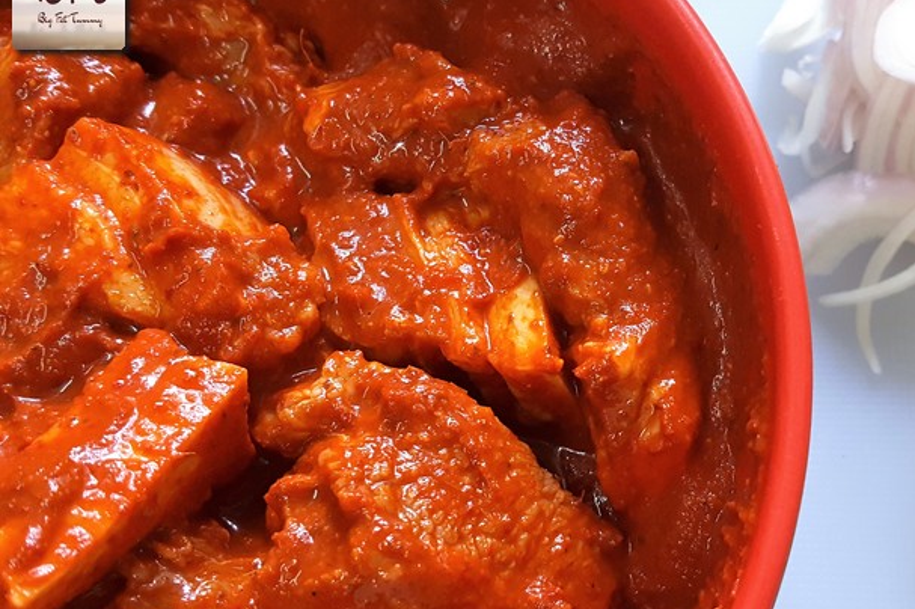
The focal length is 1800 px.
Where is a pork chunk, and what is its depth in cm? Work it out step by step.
Pixel: (597, 284)
Edges: (531, 106), (673, 480)
Size in the image = sqrt((673 - 531)^2 + (480 - 106)^2) = 400 px
Actual size ≈ 6.0 cm
Distance from the camera = focal length * actual size / size in the image = 1800 * 6.0 / 400 = 27.0 cm
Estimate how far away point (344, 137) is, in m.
0.28
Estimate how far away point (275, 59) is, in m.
0.29
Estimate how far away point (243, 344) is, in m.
0.27
